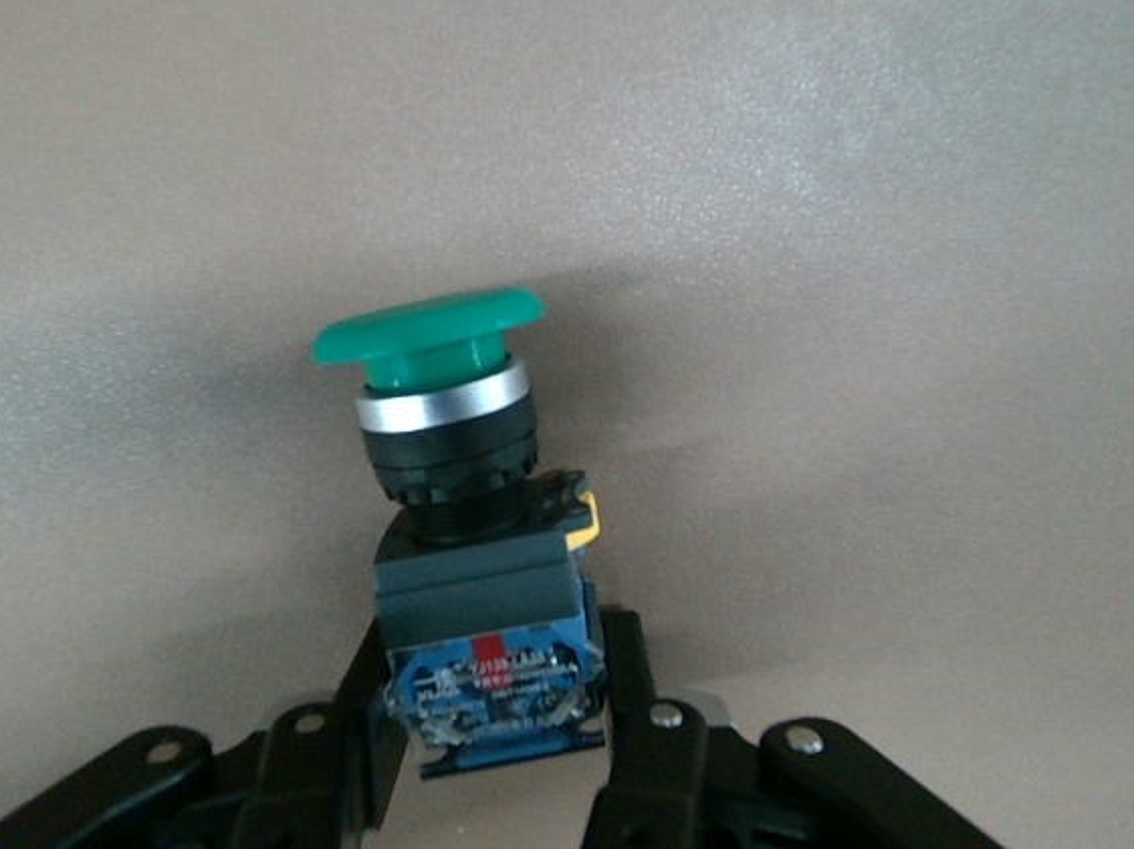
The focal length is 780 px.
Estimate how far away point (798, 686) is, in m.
0.159
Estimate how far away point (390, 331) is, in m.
0.126
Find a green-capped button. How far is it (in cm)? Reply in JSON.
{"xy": [438, 343], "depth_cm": 12.7}
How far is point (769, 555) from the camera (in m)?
0.156
